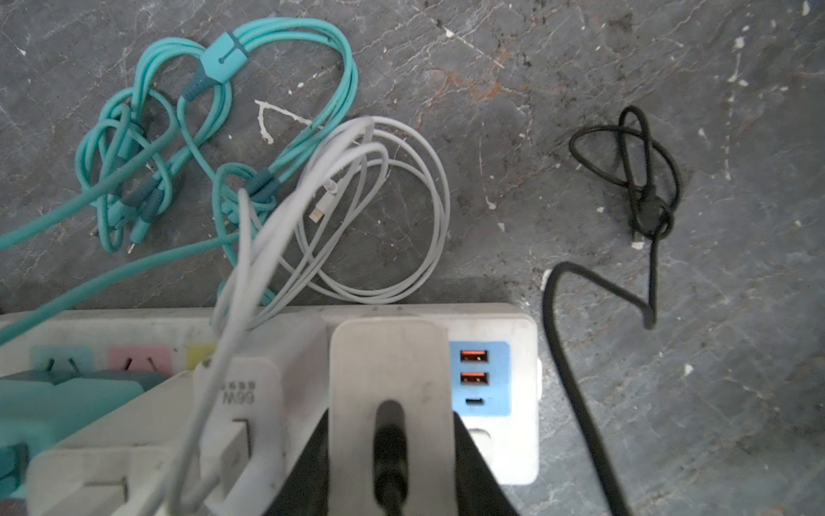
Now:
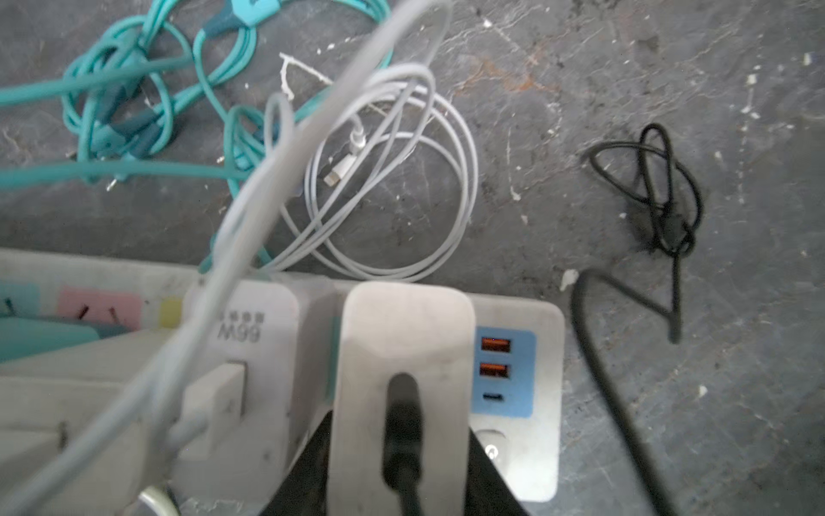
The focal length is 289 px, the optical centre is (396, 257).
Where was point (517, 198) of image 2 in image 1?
[493, 206]
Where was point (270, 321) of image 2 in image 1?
[260, 387]
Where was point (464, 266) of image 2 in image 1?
[447, 279]
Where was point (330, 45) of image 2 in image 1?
[300, 84]
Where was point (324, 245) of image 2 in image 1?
[317, 276]
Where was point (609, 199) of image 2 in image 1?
[586, 195]
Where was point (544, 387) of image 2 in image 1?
[520, 388]
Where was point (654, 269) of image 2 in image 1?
[635, 259]
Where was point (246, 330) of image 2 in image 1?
[243, 395]
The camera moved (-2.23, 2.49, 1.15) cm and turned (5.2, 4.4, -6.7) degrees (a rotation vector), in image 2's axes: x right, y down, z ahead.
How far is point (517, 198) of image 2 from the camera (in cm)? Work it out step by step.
In image 1: (493, 206)
Lens distortion: small
Corrected for the turn = (493, 206) rotated by (-5.2, -4.4, 6.7) degrees = (472, 243)
Disparity in x = 472 - 517 = -45 px
Pixels from centre = 472 - 396 = 76 px
Depth = (focal length × move right - pixels from centre × move ahead) / disparity = (289 × (-2.23) - 76 × 1.15) / (-45) = (-644.47 - 87.4) / (-45) = -731.87 / (-45) = 16.3 cm
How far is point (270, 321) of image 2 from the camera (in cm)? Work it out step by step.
In image 1: (260, 387)
Lens distortion: small
Corrected for the turn = (260, 387) rotated by (-5.2, -4.4, 6.7) degrees = (207, 407)
Disparity in y = 407 - 321 = 86 px
Pixels from centre = 407 - 257 = 150 px
Depth = (focal length × move down - pixels from centre × move ahead) / disparity = (289 × 2.49 - 150 × 1.15) / 86 = (719.61 - 172.5) / 86 = 547.11 / 86 = 6.4 cm
